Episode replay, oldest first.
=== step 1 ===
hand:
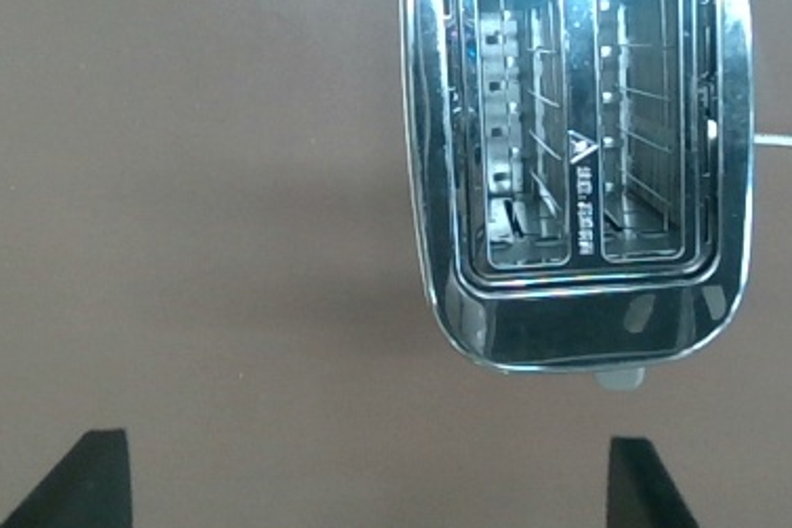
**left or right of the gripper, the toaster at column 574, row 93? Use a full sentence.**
With respect to the fingers, the toaster at column 574, row 93 is located on the right.

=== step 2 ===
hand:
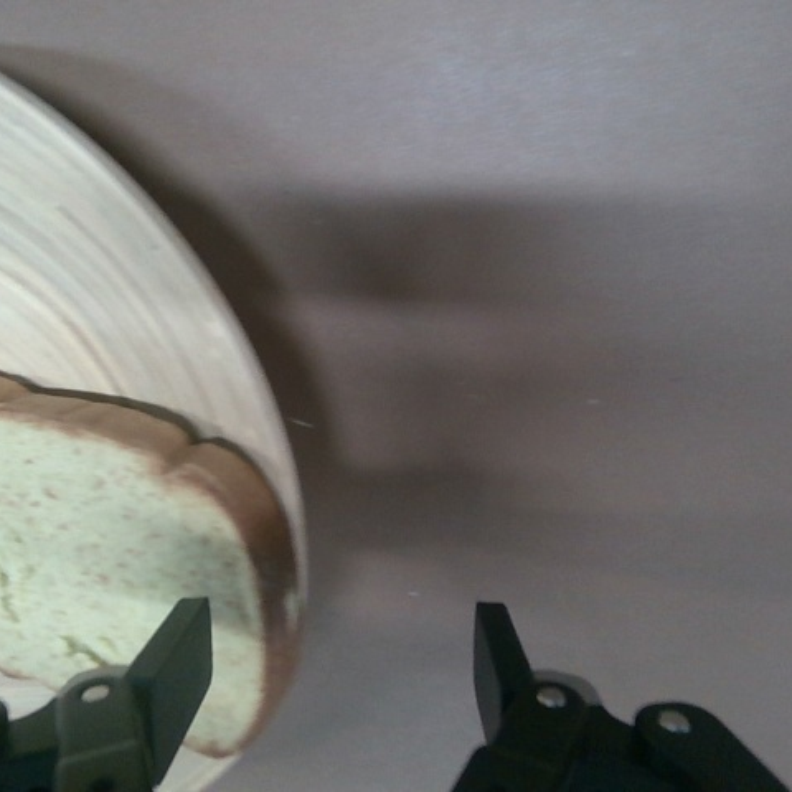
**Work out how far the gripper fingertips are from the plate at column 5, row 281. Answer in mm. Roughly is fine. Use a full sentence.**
From the end effector fingertips to the plate at column 5, row 281 it is 149 mm.

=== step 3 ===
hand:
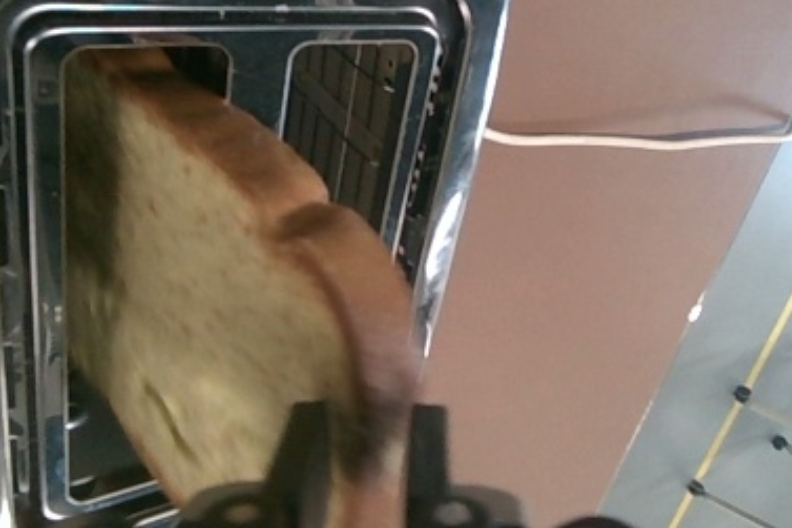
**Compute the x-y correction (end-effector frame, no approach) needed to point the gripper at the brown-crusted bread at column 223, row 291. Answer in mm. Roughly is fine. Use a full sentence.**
To aim the arm at the brown-crusted bread at column 223, row 291, jog it 32 mm left and 31 mm up.

